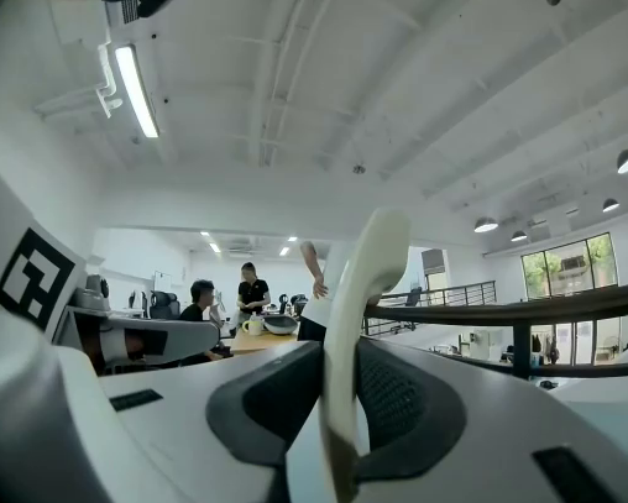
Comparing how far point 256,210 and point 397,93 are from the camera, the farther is point 256,210.
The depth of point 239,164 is 3.29 meters.
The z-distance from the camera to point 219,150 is 3.02 meters.
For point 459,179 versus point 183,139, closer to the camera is point 183,139.
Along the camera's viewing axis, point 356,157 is 3.37 meters out.
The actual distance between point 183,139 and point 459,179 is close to 5.60 meters.
